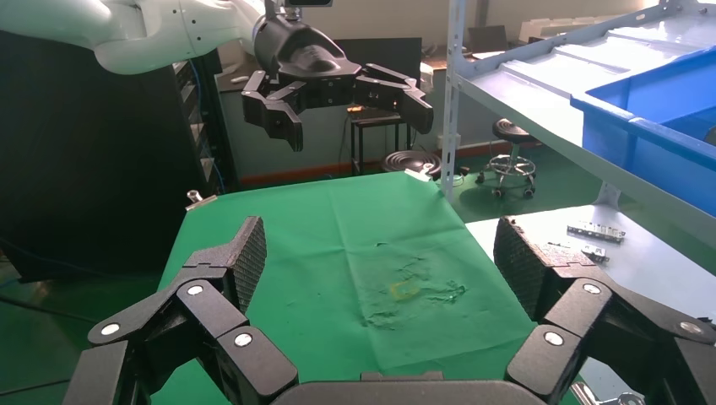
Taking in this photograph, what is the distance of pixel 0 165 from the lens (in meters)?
1.558

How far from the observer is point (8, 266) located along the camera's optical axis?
204.1cm

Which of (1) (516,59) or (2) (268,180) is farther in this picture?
(2) (268,180)

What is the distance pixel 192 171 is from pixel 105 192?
402mm

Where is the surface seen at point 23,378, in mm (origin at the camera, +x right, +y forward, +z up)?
(-1358, 1474, -693)

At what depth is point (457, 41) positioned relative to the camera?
0.709m

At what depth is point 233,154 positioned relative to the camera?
240.3 cm

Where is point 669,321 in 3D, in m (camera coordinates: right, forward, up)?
(0.074, 0.088, -0.028)

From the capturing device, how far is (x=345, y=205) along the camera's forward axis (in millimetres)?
831

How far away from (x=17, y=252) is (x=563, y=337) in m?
2.395

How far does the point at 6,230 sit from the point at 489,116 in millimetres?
2911

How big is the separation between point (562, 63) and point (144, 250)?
1978mm

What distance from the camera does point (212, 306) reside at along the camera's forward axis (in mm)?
94

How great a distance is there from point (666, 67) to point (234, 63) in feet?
7.484

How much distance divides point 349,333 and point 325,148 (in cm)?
207.2

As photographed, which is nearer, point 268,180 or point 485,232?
point 485,232

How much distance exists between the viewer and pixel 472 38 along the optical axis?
2.662 meters

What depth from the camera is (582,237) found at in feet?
2.788

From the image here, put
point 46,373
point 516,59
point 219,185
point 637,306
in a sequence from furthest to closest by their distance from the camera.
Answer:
point 219,185 > point 46,373 > point 516,59 > point 637,306

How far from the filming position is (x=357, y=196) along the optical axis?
2.824 feet

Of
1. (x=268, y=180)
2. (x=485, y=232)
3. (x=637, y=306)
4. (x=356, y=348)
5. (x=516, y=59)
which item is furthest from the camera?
(x=268, y=180)

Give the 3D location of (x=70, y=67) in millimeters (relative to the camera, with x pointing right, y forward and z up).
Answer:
(-1143, 1438, 551)

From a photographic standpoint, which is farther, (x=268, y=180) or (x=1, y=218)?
(x=268, y=180)
